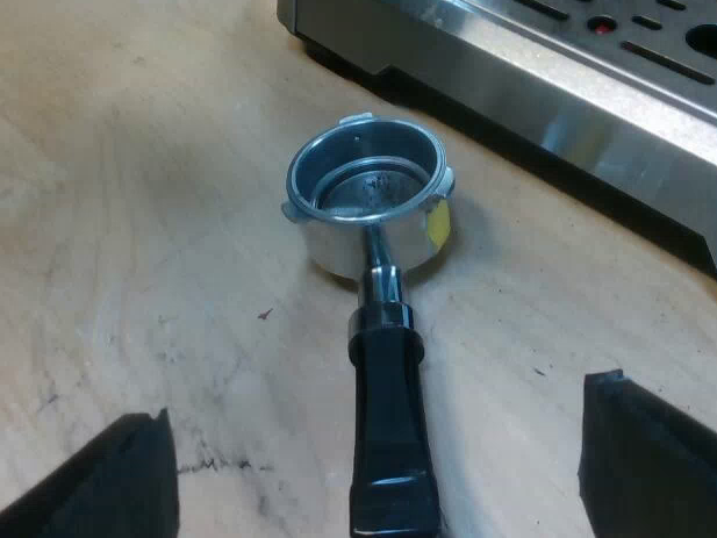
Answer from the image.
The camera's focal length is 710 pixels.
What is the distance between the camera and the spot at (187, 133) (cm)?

Its depth is about 34.5cm.

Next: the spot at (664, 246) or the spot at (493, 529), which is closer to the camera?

Closer: the spot at (493, 529)

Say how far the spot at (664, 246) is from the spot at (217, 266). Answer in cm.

Estimated: 17.5cm.

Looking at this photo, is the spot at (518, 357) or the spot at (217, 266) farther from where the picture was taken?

The spot at (217, 266), by depth.

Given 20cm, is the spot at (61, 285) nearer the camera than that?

no

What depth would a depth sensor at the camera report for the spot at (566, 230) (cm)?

Around 28.2cm.

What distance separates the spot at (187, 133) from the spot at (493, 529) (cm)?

23.0cm or so.

